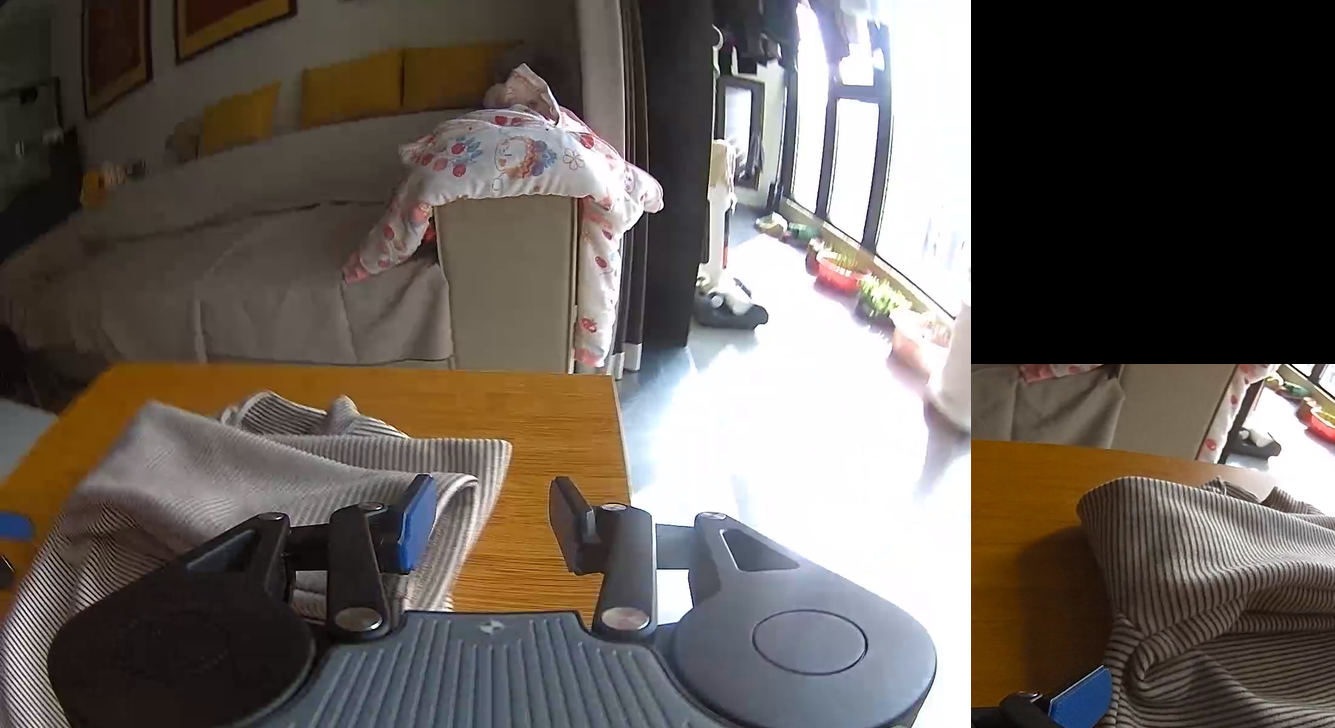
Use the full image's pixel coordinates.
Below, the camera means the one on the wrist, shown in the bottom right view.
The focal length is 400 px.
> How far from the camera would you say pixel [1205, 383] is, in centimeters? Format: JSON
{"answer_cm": 79.7}
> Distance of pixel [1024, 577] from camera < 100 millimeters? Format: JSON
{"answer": false}
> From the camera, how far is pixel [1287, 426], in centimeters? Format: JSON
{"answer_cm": 250.0}
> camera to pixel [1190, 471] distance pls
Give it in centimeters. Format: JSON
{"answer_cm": 39.8}
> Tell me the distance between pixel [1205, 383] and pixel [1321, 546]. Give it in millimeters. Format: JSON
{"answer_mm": 640}
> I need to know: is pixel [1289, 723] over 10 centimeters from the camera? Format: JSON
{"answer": true}
